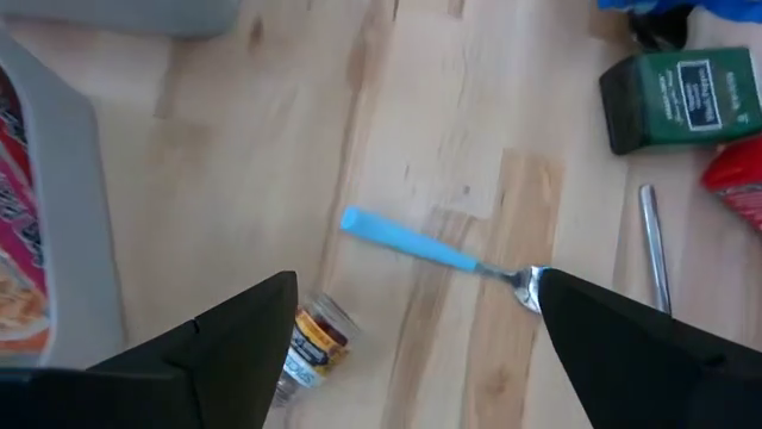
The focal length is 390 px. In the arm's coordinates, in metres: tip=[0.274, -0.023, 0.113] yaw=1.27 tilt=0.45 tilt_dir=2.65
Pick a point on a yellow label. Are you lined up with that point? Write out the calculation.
Yellow label: at (312, 346)
Going straight down, the gripper lands at: (381, 269)
Gap right in the image: about -0.038 m
Gap up in the image: about -0.037 m
Image right, in the arm's axes = (cos(yaw), sin(yaw)) = (cos(1.27), sin(1.27)) = (0.296, 0.955)
Image up, in the arm's axes = (-sin(yaw), cos(yaw)) = (-0.955, 0.296)
Move = gap right * image right + gap up * image up = -0.038 * (0.296, 0.955) + (-0.037) * (-0.955, 0.296) = (0.024, -0.047) m
Goal = tip + move = (0.274, -0.023) + (0.024, -0.047) = (0.298, -0.070) m
Length of the move = sqrt(0.024^2 + (-0.047)^2) = 0.053 m
Lined up (within 0.02 m)? 0.053 >= 0.02, so no
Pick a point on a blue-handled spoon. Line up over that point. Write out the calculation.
Blue-handled spoon: at (416, 248)
Going straight down, the gripper lands at: (381, 269)
Gap right in the image: about 0.020 m
Gap up in the image: about 0.013 m
Image right, in the arm's axes = (cos(yaw), sin(yaw)) = (cos(1.27), sin(1.27)) = (0.296, 0.955)
Image up, in the arm's axes = (-sin(yaw), cos(yaw)) = (-0.955, 0.296)
Move = gap right * image right + gap up * image up = 0.020 * (0.296, 0.955) + 0.013 * (-0.955, 0.296) = (-0.006, 0.023) m
Goal = tip + move = (0.274, -0.023) + (-0.006, 0.023) = (0.268, 0.000) m
Length of the move = sqrt((-0.006)^2 + 0.023^2) = 0.024 m
Lined up already (within 0.02 m)? 0.024 >= 0.02, so no
